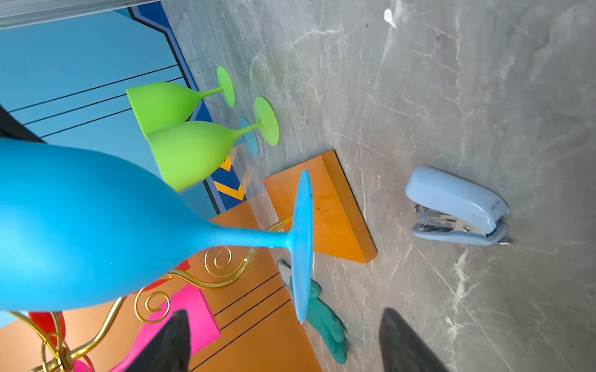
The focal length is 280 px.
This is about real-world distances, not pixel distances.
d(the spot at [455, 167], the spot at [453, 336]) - 164 millimeters
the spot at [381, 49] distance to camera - 209 millimeters
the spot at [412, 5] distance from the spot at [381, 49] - 36 millimeters
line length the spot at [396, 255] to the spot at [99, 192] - 264 millimeters
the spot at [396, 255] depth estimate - 297 millimeters
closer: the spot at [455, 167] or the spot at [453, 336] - the spot at [455, 167]
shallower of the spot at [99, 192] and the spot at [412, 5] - the spot at [99, 192]
